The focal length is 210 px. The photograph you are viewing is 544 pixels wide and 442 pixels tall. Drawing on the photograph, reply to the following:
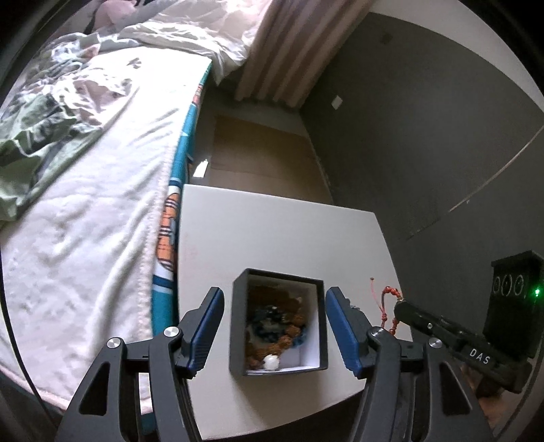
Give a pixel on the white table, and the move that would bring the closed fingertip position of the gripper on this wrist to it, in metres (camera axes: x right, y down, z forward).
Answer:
[272, 231], offset (-0.002, -0.042, 0.198)

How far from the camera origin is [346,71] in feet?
3.373

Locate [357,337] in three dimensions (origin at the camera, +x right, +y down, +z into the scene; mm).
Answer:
(34, 41, 73)

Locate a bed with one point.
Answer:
(85, 221)

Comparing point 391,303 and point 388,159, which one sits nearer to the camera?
point 391,303

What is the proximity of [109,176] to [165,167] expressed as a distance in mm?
98

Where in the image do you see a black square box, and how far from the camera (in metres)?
(238,323), 0.208 metres

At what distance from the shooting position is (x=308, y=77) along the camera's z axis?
3.998 ft

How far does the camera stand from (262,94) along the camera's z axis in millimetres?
1287

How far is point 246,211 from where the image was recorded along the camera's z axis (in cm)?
32.5

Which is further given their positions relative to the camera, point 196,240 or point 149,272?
point 196,240

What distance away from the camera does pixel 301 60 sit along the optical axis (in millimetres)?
1068

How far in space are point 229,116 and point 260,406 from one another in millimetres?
1385

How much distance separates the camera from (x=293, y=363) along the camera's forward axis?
23.9 centimetres

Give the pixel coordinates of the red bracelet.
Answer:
[388, 303]

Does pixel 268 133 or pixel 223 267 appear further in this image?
pixel 268 133

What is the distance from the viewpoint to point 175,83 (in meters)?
0.428

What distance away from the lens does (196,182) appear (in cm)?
83.0

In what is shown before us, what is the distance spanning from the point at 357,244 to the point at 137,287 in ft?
1.262

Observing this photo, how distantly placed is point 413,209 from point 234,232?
2.406ft

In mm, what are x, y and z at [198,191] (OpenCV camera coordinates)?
(-115, -69, 303)
